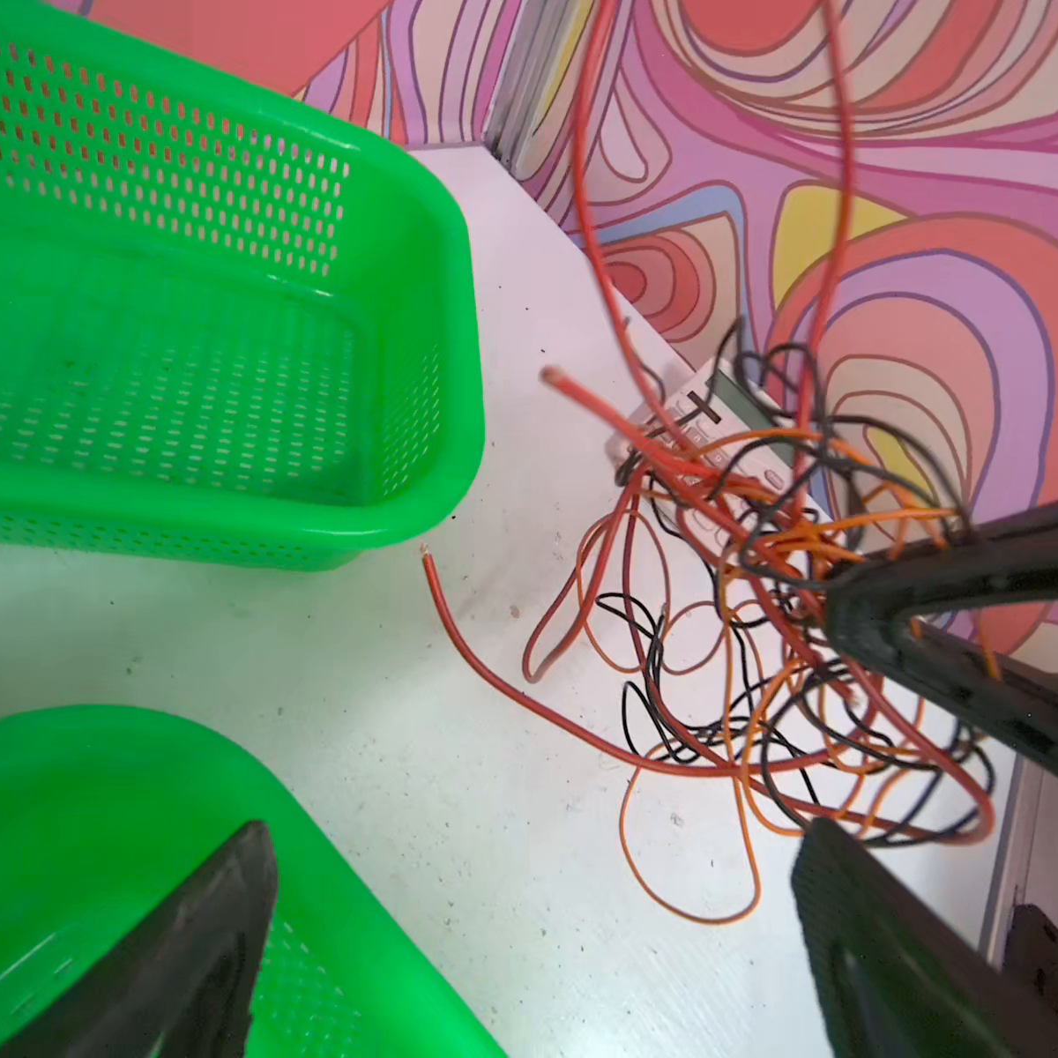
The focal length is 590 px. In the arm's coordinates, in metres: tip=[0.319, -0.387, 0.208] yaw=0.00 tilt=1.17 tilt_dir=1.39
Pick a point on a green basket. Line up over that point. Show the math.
Green basket: at (81, 299)
Spot straight below the gripper: (395, 929)
Offset right in the picture ≈ -0.196 m
Offset up in the picture ≈ 0.275 m
Picture right, in the arm's axes = (cos(yaw), sin(yaw)) = (cos(0.00), sin(0.00)) = (1.000, 0.000)
Picture up, in the arm's axes = (-sin(yaw), cos(yaw)) = (0.000, 1.000)
Move = offset right * picture right + offset up * picture up = -0.196 * (1.000, 0.000) + 0.275 * (0.000, 1.000) = (-0.196, 0.275) m
Target = tip + move = (0.319, -0.387) + (-0.196, 0.275) = (0.123, -0.112) m
Length of the move = sqrt((-0.196)^2 + 0.275^2) = 0.338 m
Lined up already (within 0.02 m)? 0.338 >= 0.02, so no
